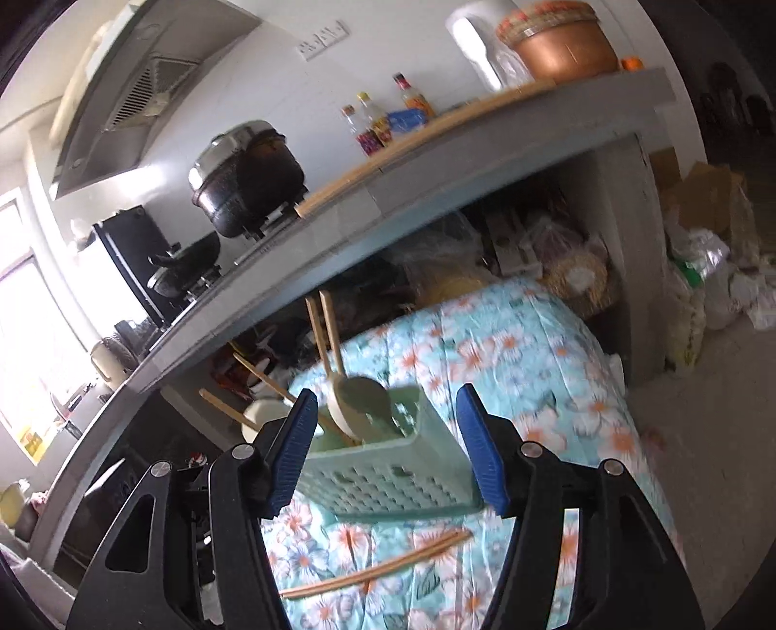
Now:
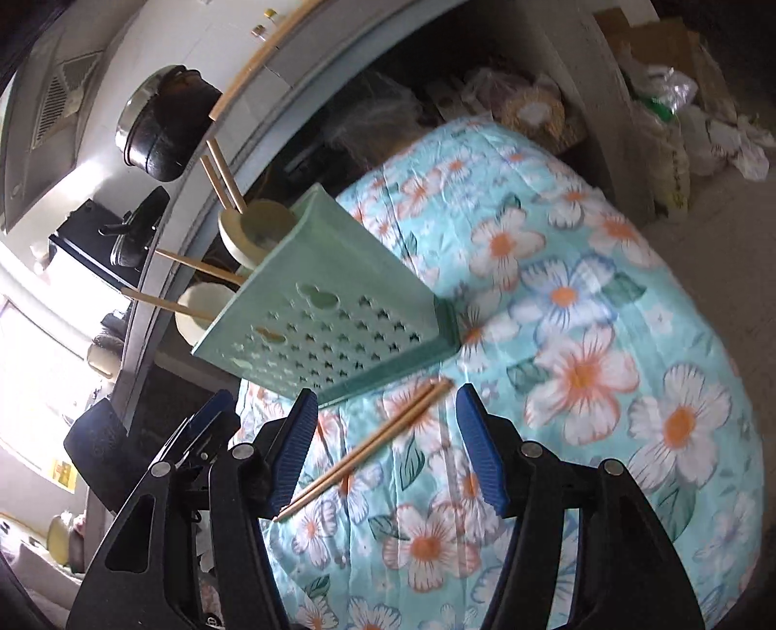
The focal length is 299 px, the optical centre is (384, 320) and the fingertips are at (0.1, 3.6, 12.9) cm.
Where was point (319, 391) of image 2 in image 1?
[357, 512]
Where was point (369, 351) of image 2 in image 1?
[415, 501]
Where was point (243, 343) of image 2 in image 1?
[314, 474]
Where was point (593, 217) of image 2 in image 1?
[607, 428]
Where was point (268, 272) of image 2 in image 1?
[371, 450]
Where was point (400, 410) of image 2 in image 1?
[427, 545]
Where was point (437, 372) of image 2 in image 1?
[461, 523]
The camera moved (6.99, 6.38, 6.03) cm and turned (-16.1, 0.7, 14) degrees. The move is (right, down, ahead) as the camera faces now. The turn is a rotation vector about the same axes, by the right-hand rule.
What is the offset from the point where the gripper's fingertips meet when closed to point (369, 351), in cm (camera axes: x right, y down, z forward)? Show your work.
Same point in image 1: (415, 501)
Lens distortion: too large to triangulate
Depth by eye ≈ 22.4 cm
Right of the camera = (x - centre x) × depth / focal length = (369 - 384) × 22.4 / 299 = -1.1 cm
Down from the camera = (y - centre y) × depth / focal length = (351 - 320) × 22.4 / 299 = 2.3 cm
From the fingertips = (right, down, depth) - fingertips = (-1.1, 2.3, 22.4) - (0.1, 3.6, 12.9) = (-1.2, -1.3, 9.5) cm
Would closing now pinch that exact spot? no
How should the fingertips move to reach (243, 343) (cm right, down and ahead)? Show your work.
Same point in image 1: (314, 474)
Lens distortion: too large to triangulate
Depth by eye ≈ 21.6 cm
Right of the camera ≈ -11.1 cm
Down from the camera ≈ 1.8 cm
From the fingertips = (right, down, depth) - fingertips = (-11.1, 1.8, 21.6) - (0.1, 3.6, 12.9) = (-11.2, -1.8, 8.7) cm
Would closing now pinch that exact spot? no
